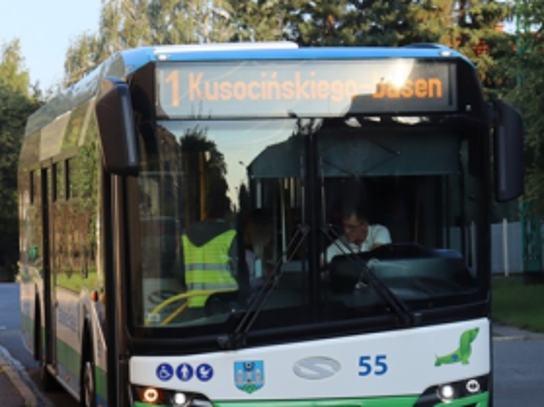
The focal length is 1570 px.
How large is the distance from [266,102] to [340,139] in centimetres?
55

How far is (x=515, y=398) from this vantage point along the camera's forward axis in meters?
16.3

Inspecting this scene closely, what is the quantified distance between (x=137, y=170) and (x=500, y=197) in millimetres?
2578

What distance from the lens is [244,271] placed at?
10.2 meters

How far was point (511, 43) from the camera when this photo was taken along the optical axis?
1365 inches

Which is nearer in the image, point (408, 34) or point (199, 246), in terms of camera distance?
point (199, 246)

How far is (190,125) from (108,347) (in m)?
1.84

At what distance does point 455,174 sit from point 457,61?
787 mm

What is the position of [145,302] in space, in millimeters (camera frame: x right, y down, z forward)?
(-830, 652, 10254)

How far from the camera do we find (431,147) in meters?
10.7

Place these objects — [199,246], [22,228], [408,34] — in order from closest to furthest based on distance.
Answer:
[199,246] → [22,228] → [408,34]

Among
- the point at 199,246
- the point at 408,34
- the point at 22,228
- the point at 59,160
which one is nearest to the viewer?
the point at 199,246

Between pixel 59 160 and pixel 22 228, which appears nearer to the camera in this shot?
pixel 59 160

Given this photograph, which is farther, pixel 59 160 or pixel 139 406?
pixel 59 160

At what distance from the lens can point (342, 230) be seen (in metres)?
10.4

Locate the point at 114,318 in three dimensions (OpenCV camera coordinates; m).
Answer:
(-1.09, 0.80, 10.84)

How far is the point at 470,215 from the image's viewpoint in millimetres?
10686

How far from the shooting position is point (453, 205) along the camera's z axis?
10.7 m

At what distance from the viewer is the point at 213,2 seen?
76014 mm

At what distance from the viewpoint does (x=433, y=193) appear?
10.6 m

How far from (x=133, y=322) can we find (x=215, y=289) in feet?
1.92

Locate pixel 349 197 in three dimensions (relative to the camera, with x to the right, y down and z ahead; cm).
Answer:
(51, -4, 1044)

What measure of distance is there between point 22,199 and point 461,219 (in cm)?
933
